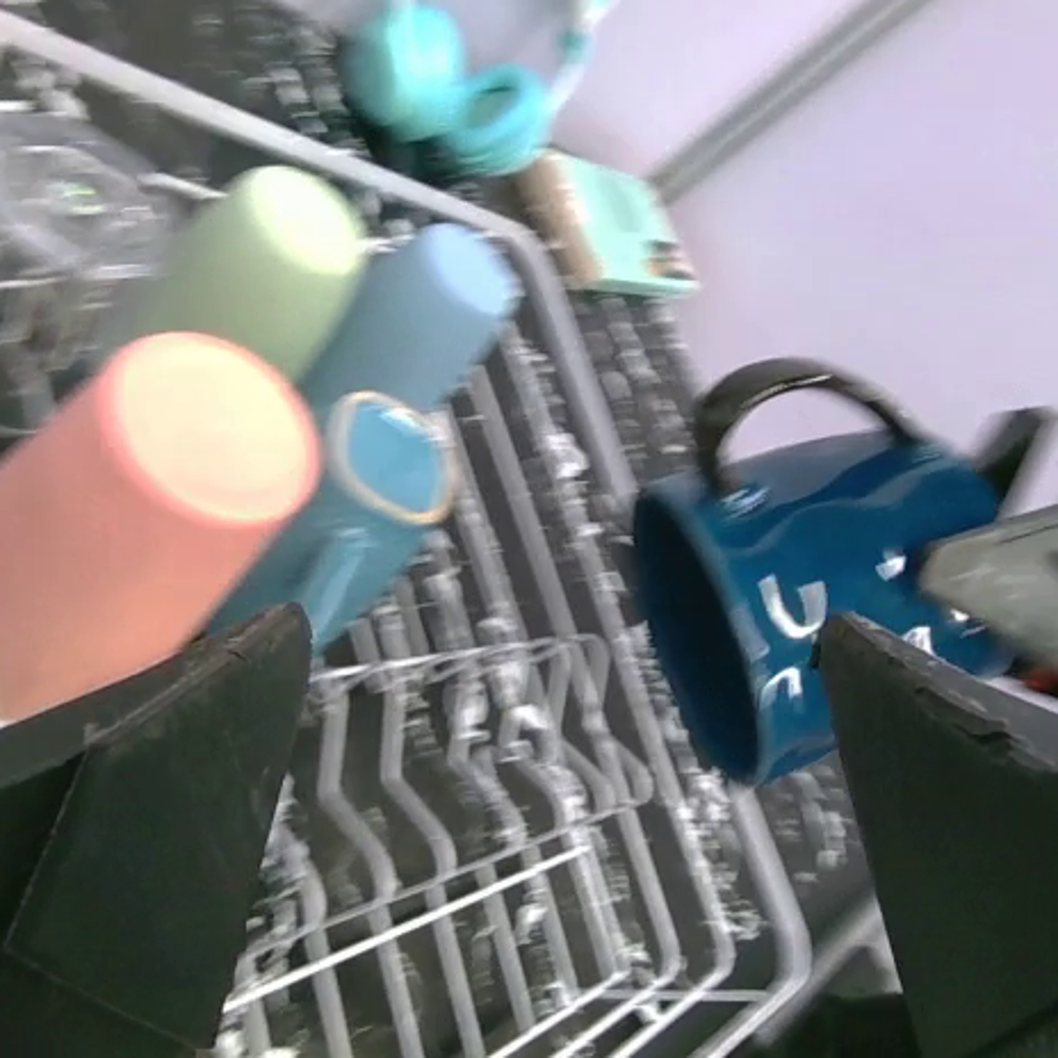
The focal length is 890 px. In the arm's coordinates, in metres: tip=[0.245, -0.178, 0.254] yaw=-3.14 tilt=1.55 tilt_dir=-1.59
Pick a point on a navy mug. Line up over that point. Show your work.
Navy mug: pixel (769, 543)
Where the gripper would land: (30, 907)
Offset right in the picture ≈ 0.068 m
Offset up in the picture ≈ 0.055 m
Picture right, in the arm's axes = (cos(yaw), sin(yaw)) = (cos(-3.14), sin(-3.14)) = (-1.000, -0.002)
Picture up, in the arm's axes = (-sin(yaw), cos(yaw)) = (0.002, -1.000)
Move = offset right × picture right + offset up × picture up = 0.068 × (-1.000, -0.002) + 0.055 × (0.002, -1.000) = (-0.068, -0.055) m
Goal = tip + move = (0.245, -0.178) + (-0.068, -0.055) = (0.177, -0.233) m
Distance to move = √((-0.068)² + (-0.055)²) = 0.087 m
Lined up before the move (within 0.02 m)? 0.087 ≥ 0.02, so no
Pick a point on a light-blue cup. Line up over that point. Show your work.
Light-blue cup: pixel (384, 493)
Where the gripper would land: (30, 907)
Offset right in the picture ≈ 0.028 m
Offset up in the picture ≈ 0.119 m
Picture right, in the arm's axes = (cos(yaw), sin(yaw)) = (cos(-3.14), sin(-3.14)) = (-1.000, -0.002)
Picture up, in the arm's axes = (-sin(yaw), cos(yaw)) = (0.002, -1.000)
Move = offset right × picture right + offset up × picture up = 0.028 × (-1.000, -0.002) + 0.119 × (0.002, -1.000) = (-0.028, -0.119) m
Goal = tip + move = (0.245, -0.178) + (-0.028, -0.119) = (0.217, -0.297) m
Distance to move = √((-0.028)² + (-0.119)²) = 0.122 m
Lined up before the move (within 0.02 m)? 0.122 ≥ 0.02, so no
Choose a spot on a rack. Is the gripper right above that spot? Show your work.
Rack: pixel (511, 869)
Where the gripper would land: (30, 907)
Offset right in the picture ≈ 0.209 m
Offset up in the picture ≈ 0.060 m
Picture right, in the arm's axes = (cos(yaw), sin(yaw)) = (cos(-3.14), sin(-3.14)) = (-1.000, -0.002)
Picture up, in the arm's axes = (-sin(yaw), cos(yaw)) = (0.002, -1.000)
Move = offset right × picture right + offset up × picture up = 0.209 × (-1.000, -0.002) + 0.060 × (0.002, -1.000) = (-0.209, -0.060) m
Goal = tip + move = (0.245, -0.178) + (-0.209, -0.060) = (0.036, -0.238) m
Distance to move = √((-0.209)² + (-0.060)²) = 0.217 m
Lined up (within 0.02 m)? 0.217 ≥ 0.02, so no
